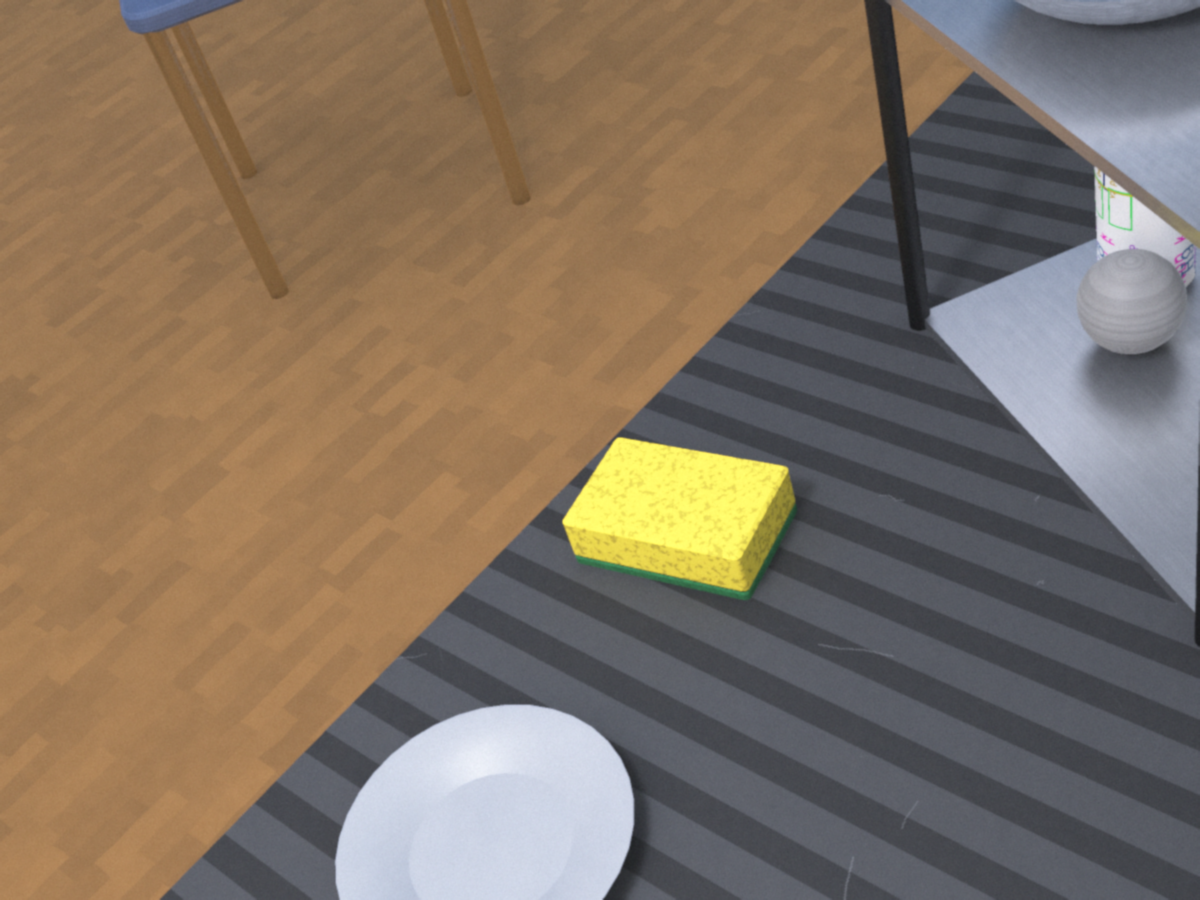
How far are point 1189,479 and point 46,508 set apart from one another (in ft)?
5.252

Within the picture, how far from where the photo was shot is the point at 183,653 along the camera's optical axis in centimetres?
174.4

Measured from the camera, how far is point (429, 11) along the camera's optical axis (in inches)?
96.22

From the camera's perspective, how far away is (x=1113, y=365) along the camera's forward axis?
2.759 ft

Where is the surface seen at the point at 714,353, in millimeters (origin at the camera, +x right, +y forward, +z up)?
(70, 944, 59)

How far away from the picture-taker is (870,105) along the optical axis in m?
2.223

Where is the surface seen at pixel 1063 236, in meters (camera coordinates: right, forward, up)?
(0.285, 0.944, 0.131)

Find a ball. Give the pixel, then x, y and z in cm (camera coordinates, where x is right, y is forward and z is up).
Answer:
(1131, 301), at (27.9, 80.6, 7.8)

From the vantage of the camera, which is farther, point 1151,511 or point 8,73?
point 8,73

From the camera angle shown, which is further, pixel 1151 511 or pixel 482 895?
pixel 1151 511

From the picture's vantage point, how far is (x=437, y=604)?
5.584 ft

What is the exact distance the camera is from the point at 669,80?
2.416m

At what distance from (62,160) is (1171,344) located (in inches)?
91.52

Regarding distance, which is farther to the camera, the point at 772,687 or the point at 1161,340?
the point at 1161,340

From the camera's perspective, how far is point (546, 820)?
28.31 inches

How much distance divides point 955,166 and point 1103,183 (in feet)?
0.657

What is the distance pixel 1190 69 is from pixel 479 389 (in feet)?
4.524

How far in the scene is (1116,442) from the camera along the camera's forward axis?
0.799 m
